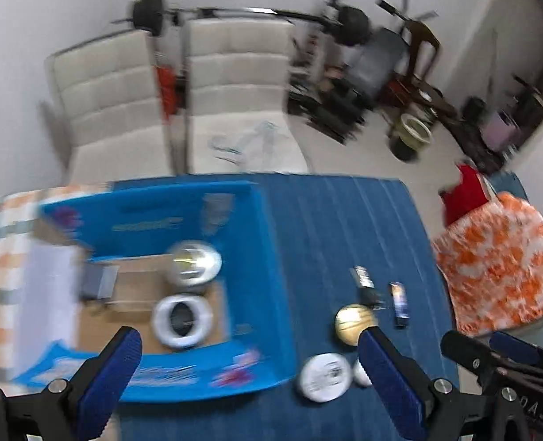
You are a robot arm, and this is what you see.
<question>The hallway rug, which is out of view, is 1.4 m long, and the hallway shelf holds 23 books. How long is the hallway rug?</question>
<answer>1.4 m.</answer>
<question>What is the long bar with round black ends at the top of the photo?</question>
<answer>A barbell.</answer>
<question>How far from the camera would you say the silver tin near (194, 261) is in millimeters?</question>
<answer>around 341 mm</answer>
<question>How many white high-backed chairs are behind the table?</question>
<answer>Two chairs.</answer>
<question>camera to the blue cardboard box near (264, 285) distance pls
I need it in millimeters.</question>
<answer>around 307 mm</answer>
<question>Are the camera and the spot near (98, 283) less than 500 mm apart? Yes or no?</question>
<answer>yes</answer>
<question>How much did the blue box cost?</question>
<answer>I can't tell the price of the blue box from the photo.</answer>
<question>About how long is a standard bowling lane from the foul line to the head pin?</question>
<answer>A standard bowling lane is about 18.3 metres (60 feet) from the foul line to the head pin.</answer>
